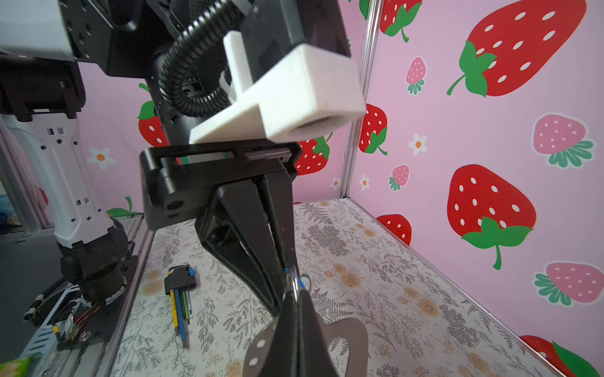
**Question:** The spot at x=399, y=92 is how far from the camera? (Unit: cm) Roughly is fine. Return JSON.
**Answer:** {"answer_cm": 68}

**Question:** I need the depth offset of the spot at x=367, y=215 relative to the spot at x=78, y=351, please. (Unit: cm) Roughly is fine. Return JSON.
**Answer:** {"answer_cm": 46}

**Question:** Find the depth of the spot at x=234, y=188. (Unit: cm) Roughly is fine. Return JSON.
**Answer:** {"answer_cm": 11}

**Question:** What is the direct line distance between the spot at x=234, y=188 and the spot at x=399, y=92? (Unit: cm) Roughly is fine. Return JSON.
**Answer:** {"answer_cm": 73}

**Question:** Distance between the spot at x=429, y=182 and the spot at x=457, y=319 please
(Unit: cm) Roughly is fine. Return JSON.
**Answer:** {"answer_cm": 32}

**Question:** If I drew a straight line from the spot at x=78, y=351 to the spot at x=358, y=243, how long would it be? (Unit: cm) Roughly is fine. Return JSON.
**Answer:** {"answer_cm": 64}

**Question:** Is the camera more than 100 centimetres away from the spot at x=429, y=182? Return JSON.
**Answer:** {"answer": false}

**Question:** Could you estimate how far the spot at x=457, y=319 is from the camera? (Unit: cm) Roughly is fine. Return JSON.
**Answer:** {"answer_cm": 45}

